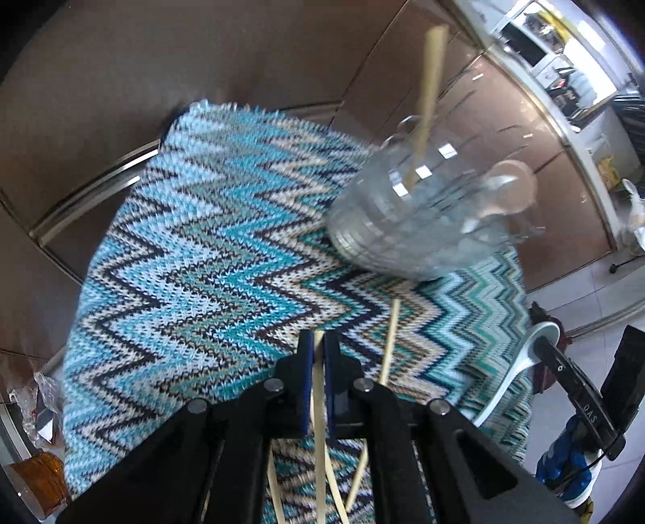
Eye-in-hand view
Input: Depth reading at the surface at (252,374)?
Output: The picture puts the surface at (252,374) at a depth of 15.3 cm.
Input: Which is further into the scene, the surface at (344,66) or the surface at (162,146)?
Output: Between the surface at (162,146) and the surface at (344,66), the one that lies farther from the camera is the surface at (344,66).
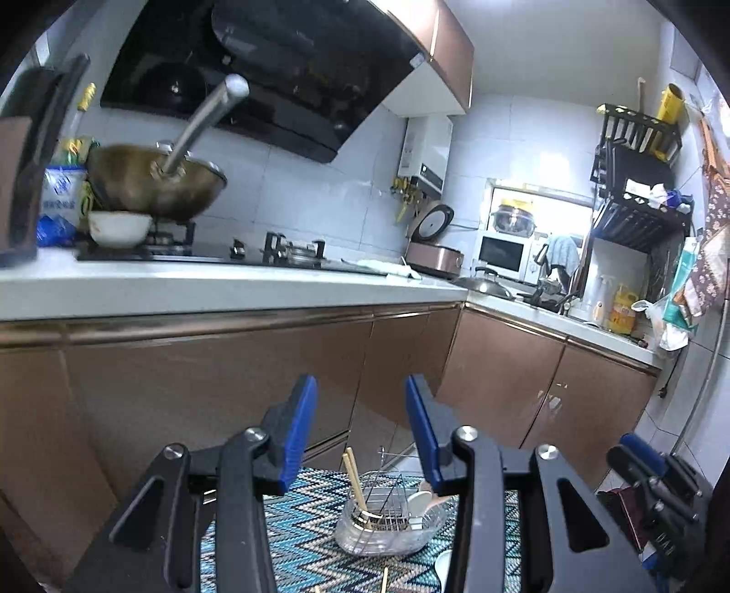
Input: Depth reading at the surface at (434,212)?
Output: The picture puts the surface at (434,212) at a depth of 146.7 cm.
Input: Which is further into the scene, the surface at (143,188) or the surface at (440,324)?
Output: Between the surface at (440,324) and the surface at (143,188), the one that lies farther from the camera is the surface at (440,324).
